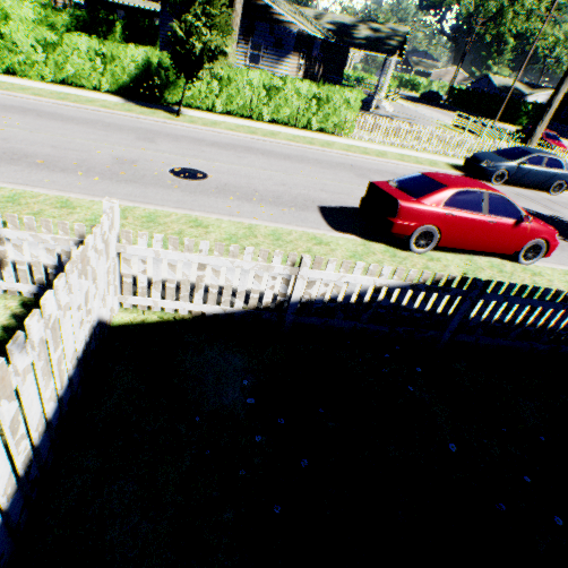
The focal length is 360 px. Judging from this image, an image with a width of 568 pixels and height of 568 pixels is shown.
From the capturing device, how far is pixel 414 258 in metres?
8.49

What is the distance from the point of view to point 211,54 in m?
14.0

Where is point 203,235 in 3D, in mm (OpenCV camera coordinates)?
(-1657, -971, 7189)

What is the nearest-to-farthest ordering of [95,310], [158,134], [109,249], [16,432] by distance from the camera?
[16,432] → [95,310] → [109,249] → [158,134]

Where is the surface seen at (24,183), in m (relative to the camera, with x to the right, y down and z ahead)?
(-5.82, -2.24, 7.62)

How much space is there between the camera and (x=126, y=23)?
28.1 meters

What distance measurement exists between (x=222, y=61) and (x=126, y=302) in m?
13.5

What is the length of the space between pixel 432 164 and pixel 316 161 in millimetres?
6870

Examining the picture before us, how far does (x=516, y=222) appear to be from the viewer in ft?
29.2

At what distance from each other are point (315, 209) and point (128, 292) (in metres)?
6.37

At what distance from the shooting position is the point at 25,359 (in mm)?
2372

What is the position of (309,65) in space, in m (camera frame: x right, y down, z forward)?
(1.83, -16.84, 28.22)

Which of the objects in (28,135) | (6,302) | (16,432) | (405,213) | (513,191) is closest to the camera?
(16,432)

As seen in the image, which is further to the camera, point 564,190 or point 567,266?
point 564,190

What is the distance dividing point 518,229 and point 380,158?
9.11 m

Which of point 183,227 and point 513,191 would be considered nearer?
point 183,227

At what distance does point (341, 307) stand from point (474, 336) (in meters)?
2.29

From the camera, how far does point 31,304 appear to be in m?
4.69

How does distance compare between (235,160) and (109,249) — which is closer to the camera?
(109,249)

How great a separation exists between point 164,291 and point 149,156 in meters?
7.13

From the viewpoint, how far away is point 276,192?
1053cm

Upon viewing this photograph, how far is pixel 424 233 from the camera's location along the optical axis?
848 cm

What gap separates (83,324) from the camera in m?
3.50
